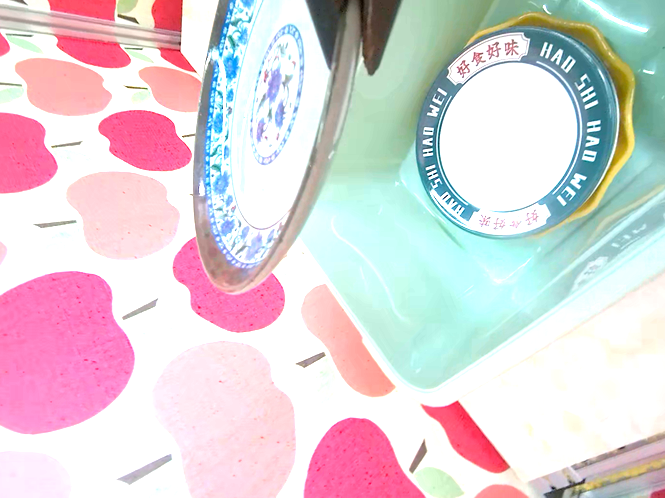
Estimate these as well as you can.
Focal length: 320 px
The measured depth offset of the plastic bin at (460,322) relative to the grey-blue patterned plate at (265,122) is 0.16 m.
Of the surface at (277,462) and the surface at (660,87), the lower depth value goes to the surface at (660,87).
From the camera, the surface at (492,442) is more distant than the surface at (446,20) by 0.15 m.
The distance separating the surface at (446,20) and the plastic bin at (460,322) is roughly 0.27 m.
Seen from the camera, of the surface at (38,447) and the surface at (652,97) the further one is the surface at (38,447).
